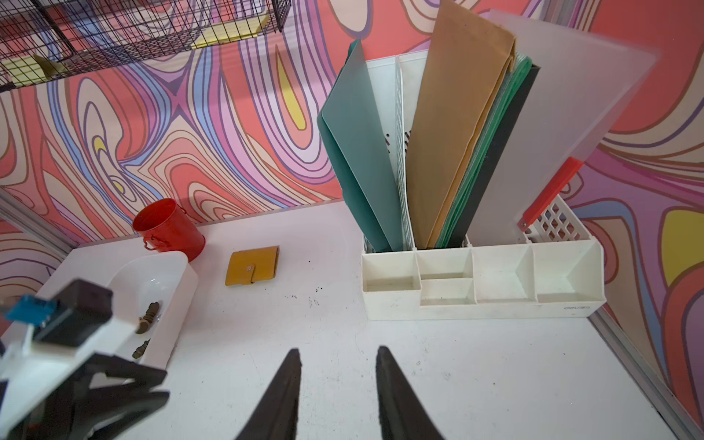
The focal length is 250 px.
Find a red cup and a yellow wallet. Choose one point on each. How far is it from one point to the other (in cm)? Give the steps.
Red cup: pixel (169, 237), depth ≈ 53.1 cm
Yellow wallet: pixel (253, 264), depth ≈ 52.1 cm
Gap across the image ≈ 19.0 cm
Depth gap = 53.1 - 52.1 = 1.0 cm
Distance = √(gap across the image² + depth gap²) = √(19.0² + 1.0²) = 19.0 cm
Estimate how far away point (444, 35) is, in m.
0.352
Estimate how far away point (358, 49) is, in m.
0.416
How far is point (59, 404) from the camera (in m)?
0.184
